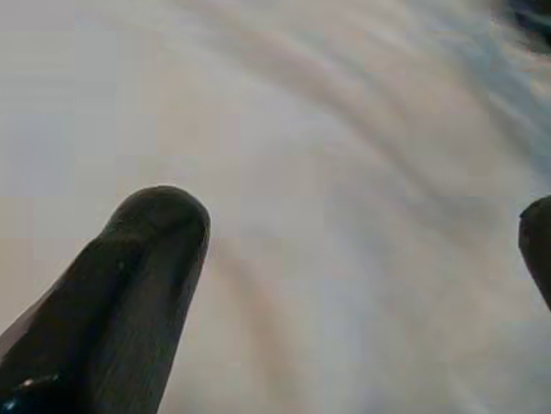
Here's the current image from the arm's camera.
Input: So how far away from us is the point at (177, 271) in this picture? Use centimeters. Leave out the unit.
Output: 9.0
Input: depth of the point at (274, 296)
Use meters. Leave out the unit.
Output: 0.248
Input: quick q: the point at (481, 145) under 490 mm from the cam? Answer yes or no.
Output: yes
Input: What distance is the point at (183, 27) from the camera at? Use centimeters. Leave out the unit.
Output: 33.1
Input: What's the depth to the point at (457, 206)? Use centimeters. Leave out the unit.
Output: 29.4
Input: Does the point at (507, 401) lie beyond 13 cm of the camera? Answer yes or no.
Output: yes
